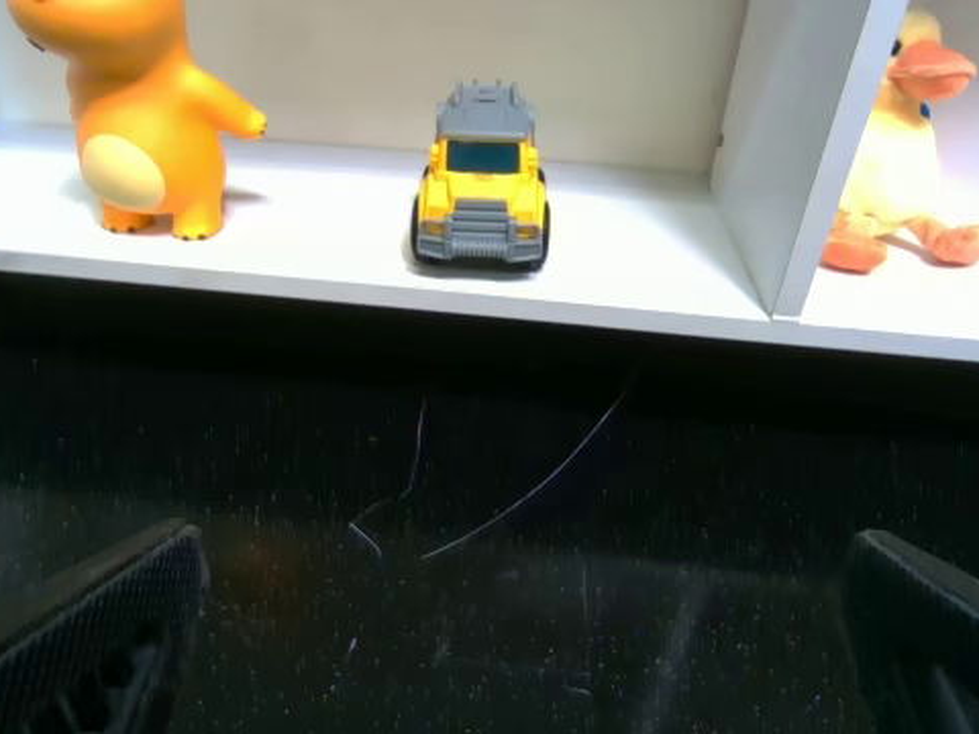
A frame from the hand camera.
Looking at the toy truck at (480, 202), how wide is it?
Probably around 5.3 cm.
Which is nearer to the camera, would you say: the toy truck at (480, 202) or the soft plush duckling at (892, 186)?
the toy truck
